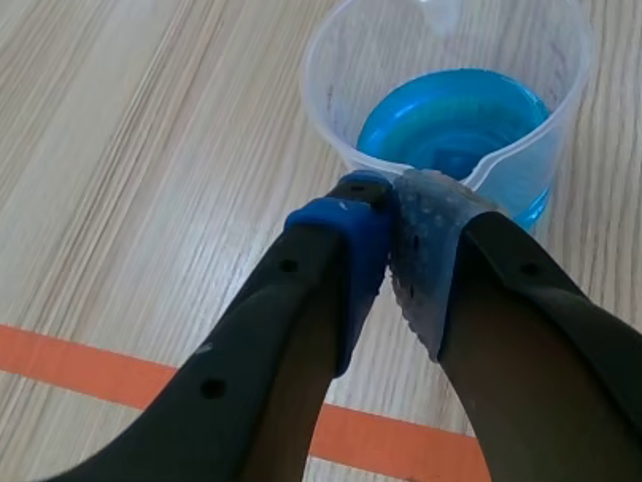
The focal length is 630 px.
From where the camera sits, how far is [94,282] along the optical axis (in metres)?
0.30

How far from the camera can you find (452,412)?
230 mm

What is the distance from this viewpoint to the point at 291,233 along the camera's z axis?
0.343 ft

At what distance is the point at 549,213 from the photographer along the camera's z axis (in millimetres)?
256

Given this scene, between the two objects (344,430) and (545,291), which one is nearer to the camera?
(545,291)

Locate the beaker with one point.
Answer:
(453, 99)

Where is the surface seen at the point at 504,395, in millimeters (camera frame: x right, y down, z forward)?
(27, 23, 94)

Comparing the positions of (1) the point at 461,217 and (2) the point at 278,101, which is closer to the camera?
(1) the point at 461,217

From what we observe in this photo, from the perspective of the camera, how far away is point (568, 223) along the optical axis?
252mm

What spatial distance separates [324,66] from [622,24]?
0.16m

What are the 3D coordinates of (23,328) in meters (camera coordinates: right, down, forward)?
(-0.141, 0.041, 0.300)

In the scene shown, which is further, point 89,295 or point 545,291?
point 89,295

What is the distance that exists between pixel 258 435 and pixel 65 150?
32.4cm

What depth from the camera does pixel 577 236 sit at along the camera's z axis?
0.815ft

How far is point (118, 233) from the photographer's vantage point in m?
0.31

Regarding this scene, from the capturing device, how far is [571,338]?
7.5 cm

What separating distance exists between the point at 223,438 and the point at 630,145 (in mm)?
248

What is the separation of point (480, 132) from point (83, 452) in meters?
0.21
